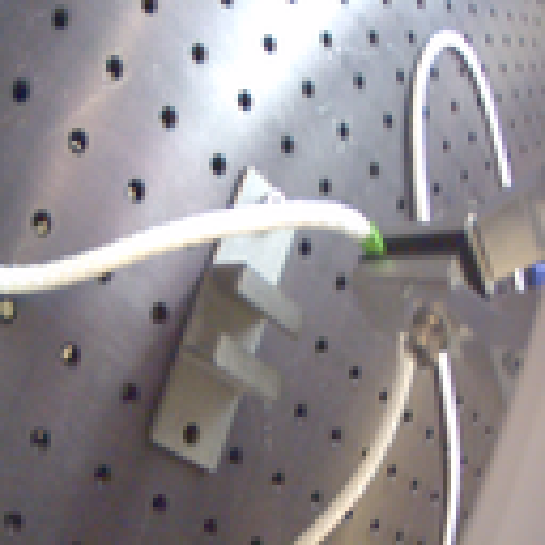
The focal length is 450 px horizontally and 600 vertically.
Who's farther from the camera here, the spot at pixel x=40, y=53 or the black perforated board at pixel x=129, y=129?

The black perforated board at pixel x=129, y=129 is farther.

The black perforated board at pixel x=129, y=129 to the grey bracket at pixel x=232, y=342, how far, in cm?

Just about 6.8 cm.

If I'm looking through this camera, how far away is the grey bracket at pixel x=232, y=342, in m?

0.144 m or so.

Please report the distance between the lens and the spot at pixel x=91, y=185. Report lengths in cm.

Looks like 14.4 cm.

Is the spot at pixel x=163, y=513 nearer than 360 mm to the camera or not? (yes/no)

Yes

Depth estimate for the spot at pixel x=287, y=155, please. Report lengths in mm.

The spot at pixel x=287, y=155 sits about 192 mm away.

